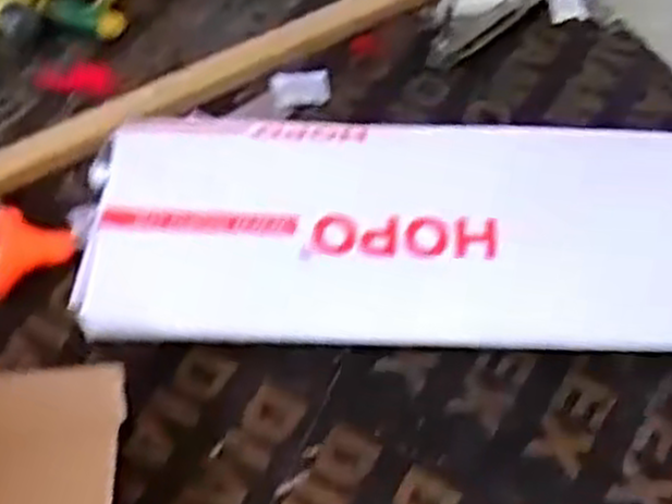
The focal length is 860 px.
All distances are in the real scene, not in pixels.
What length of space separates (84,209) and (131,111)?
8.3cm

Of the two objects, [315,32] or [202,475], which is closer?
[202,475]

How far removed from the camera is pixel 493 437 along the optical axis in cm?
51.3

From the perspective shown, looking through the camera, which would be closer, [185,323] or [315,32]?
[185,323]

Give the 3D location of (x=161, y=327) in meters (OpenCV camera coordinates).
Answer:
(-0.106, 0.046, 0.532)

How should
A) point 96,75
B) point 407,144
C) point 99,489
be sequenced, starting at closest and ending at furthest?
1. point 99,489
2. point 407,144
3. point 96,75

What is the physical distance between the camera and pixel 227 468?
0.508 metres

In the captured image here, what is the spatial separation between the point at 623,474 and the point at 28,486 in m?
0.344

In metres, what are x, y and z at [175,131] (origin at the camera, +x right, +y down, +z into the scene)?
(-0.108, -0.082, 0.596)

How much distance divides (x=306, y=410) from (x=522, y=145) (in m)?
0.221

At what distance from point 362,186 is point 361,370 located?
0.120 m

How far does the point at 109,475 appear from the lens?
1.615ft

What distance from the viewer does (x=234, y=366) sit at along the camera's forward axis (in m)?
0.541

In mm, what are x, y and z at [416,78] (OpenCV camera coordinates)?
(65, -137, 684)

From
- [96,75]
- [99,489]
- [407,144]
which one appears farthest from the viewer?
[96,75]

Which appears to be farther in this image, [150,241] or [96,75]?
[96,75]

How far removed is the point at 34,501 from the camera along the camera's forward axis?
19.57 inches

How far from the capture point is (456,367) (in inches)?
20.86

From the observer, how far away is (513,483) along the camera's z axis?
49.7 cm

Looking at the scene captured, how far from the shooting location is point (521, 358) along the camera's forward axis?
52.8 cm

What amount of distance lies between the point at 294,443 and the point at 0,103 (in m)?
0.364

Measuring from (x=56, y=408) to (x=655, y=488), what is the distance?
35.1 centimetres

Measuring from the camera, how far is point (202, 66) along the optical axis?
66.0 centimetres
